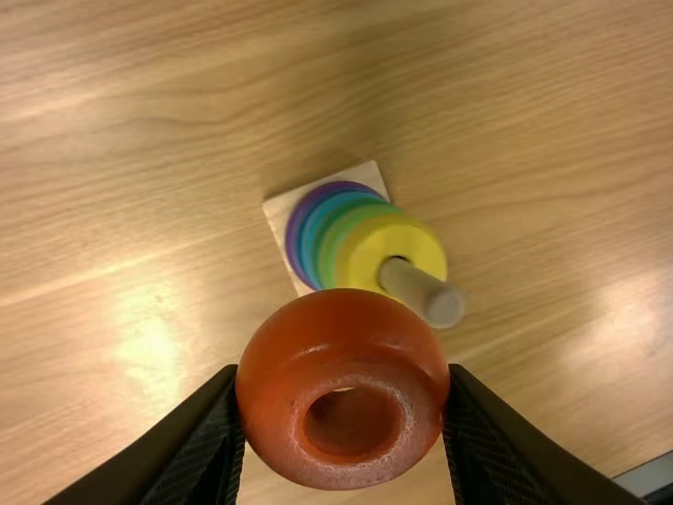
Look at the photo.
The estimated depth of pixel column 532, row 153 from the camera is 33.0cm.
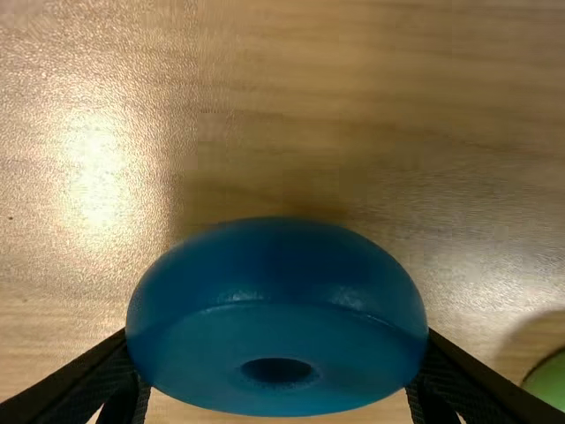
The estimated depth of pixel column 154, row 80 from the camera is 7.8cm.
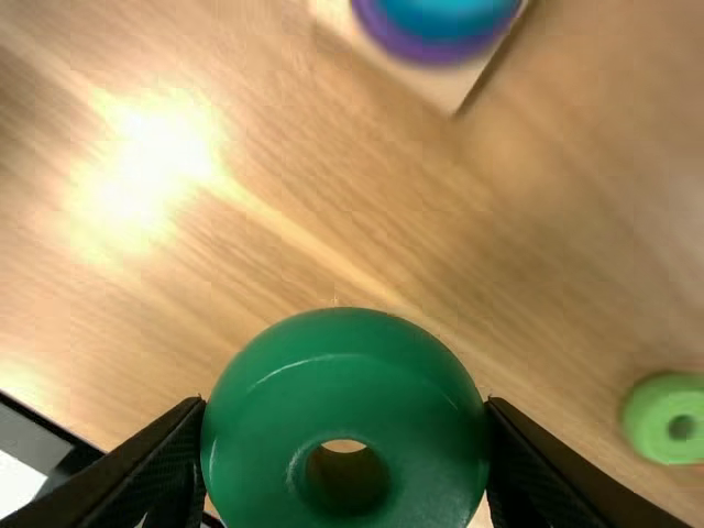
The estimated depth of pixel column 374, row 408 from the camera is 7.8cm.
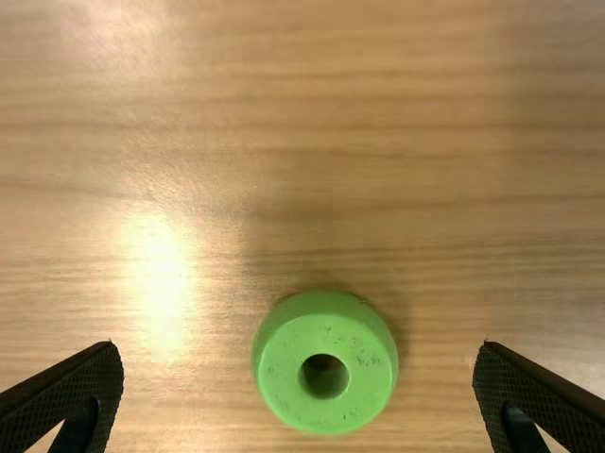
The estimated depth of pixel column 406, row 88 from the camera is 12.5cm.
